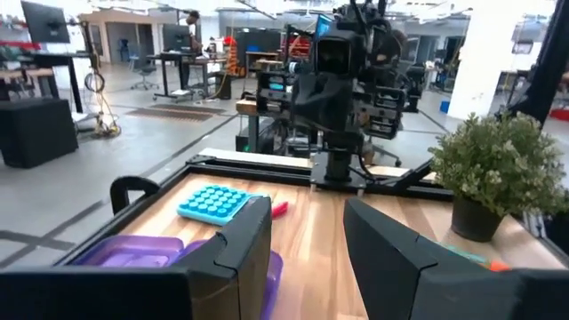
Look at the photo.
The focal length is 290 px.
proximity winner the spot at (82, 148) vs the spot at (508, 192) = the spot at (508, 192)
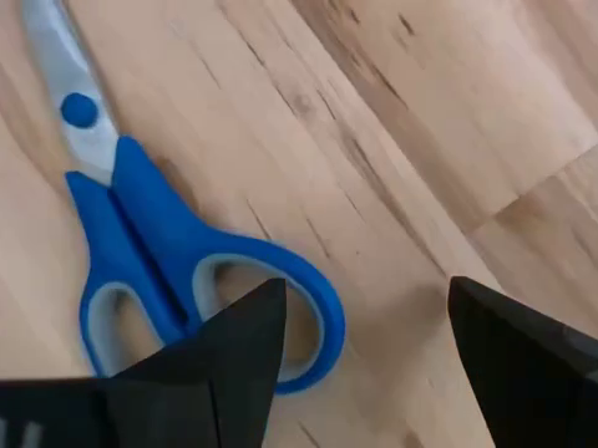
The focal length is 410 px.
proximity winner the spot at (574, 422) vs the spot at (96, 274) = the spot at (574, 422)
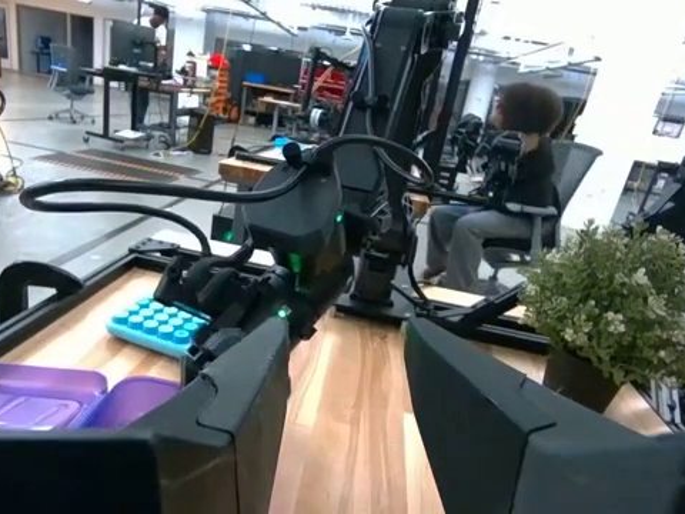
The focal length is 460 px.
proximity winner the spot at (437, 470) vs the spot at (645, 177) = the spot at (437, 470)
